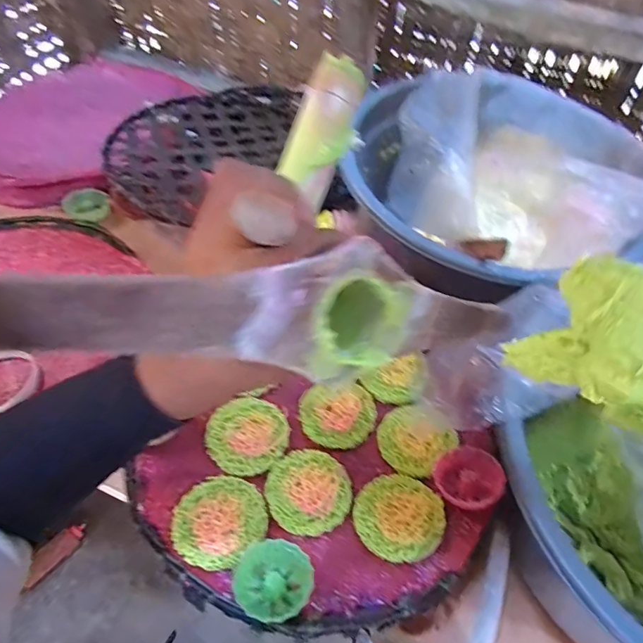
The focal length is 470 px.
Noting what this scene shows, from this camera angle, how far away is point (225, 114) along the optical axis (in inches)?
35.41

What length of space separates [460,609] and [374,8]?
988mm

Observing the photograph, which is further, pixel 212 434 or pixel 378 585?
pixel 212 434

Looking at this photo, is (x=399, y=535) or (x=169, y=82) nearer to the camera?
(x=399, y=535)

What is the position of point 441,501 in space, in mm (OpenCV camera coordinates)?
(114, 171, 418)

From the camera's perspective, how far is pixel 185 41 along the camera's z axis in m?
1.197

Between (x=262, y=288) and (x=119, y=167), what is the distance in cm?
68.5

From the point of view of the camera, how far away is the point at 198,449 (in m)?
0.457

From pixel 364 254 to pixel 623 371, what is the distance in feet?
0.395

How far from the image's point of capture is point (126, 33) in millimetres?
1224

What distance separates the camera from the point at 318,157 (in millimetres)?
319

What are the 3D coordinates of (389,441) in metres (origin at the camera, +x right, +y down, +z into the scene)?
(0.071, 0.125, 0.465)

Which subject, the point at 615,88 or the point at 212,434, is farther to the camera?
the point at 615,88

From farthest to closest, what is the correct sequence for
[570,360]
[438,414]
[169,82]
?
[169,82]
[438,414]
[570,360]

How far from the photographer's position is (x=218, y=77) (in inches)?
48.13

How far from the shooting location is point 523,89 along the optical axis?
702 millimetres

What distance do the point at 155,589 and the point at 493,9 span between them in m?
1.451

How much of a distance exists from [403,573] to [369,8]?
941 mm

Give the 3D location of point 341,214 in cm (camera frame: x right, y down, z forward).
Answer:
(3.2, -15.1, 69.7)

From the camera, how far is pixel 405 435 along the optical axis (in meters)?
0.468

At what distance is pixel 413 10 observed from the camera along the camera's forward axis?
3.080 feet

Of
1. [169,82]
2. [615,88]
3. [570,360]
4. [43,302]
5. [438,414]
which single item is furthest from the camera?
[169,82]

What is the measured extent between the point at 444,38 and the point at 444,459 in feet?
2.804
